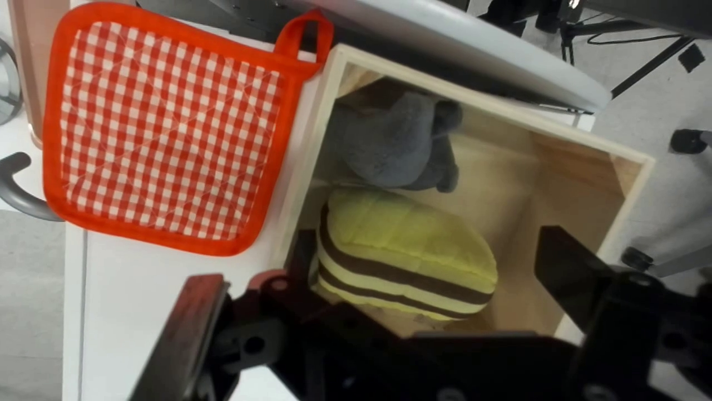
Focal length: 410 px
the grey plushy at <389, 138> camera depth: 6.1in.
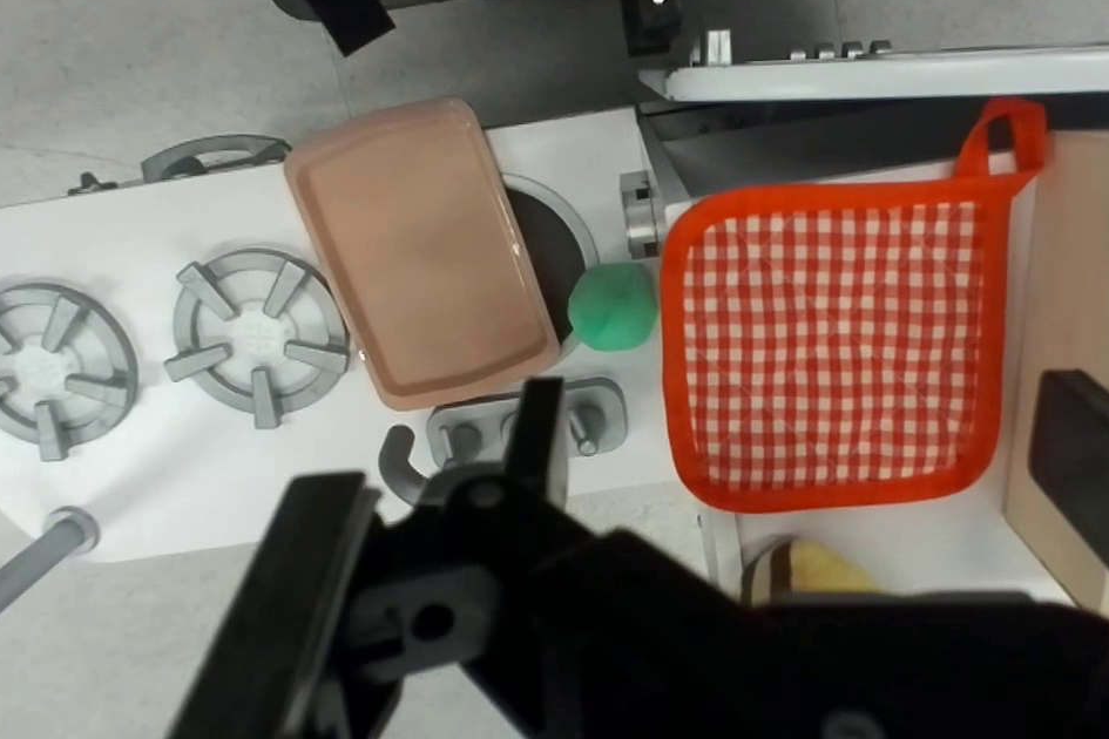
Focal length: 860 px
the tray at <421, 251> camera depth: 25.4in.
